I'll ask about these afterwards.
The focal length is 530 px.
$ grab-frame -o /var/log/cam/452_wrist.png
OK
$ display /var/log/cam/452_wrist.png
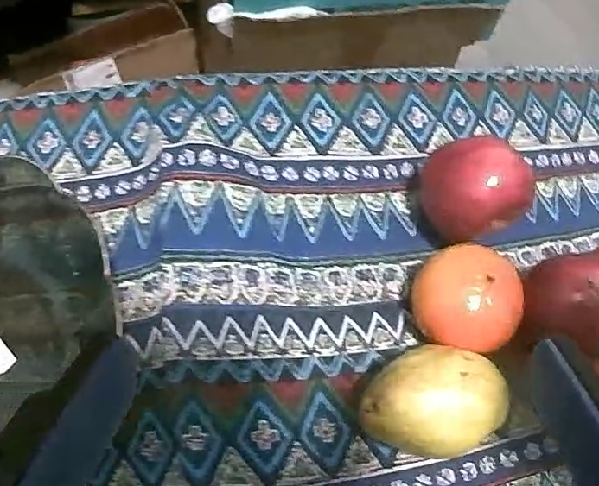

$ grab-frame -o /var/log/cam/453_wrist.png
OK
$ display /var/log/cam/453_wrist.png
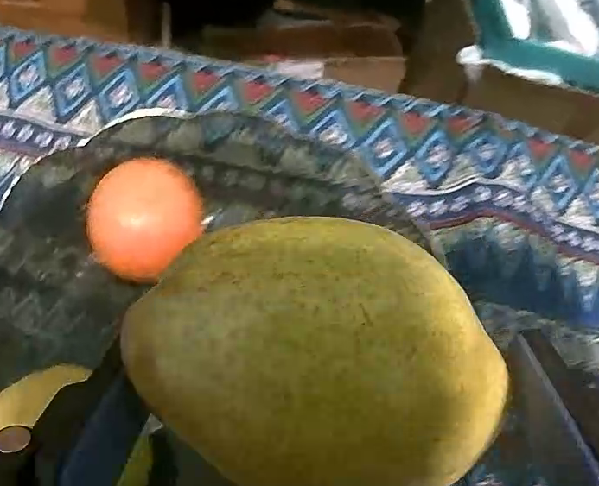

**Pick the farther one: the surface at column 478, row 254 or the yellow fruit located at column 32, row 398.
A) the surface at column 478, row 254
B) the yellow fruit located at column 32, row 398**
A

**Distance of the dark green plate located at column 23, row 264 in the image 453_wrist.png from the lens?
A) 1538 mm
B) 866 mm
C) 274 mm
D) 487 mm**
C

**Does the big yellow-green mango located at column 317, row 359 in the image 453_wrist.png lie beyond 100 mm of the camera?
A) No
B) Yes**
A

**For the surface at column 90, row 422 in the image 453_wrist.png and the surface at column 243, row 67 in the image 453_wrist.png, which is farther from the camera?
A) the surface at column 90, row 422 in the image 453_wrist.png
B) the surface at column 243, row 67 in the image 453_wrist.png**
B

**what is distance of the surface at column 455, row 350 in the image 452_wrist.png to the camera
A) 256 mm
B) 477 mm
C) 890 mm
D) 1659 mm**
A

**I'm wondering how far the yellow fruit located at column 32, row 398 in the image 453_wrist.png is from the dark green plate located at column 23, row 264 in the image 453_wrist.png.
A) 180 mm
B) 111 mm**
B

